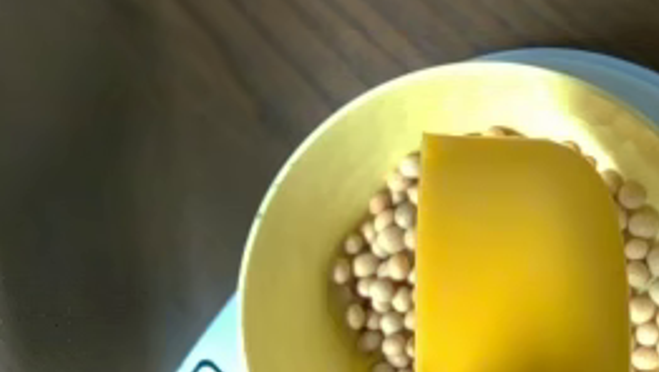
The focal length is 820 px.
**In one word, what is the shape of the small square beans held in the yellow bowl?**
Round

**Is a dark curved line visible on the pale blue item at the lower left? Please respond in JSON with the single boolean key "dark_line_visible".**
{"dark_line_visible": true}

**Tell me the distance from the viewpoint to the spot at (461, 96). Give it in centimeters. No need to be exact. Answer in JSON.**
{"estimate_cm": 19}

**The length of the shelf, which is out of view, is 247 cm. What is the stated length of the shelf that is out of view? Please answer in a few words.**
247 cm

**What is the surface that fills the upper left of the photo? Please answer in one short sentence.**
It is a dark brown surface with a wood grain.

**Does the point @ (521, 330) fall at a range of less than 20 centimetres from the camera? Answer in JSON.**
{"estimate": true}

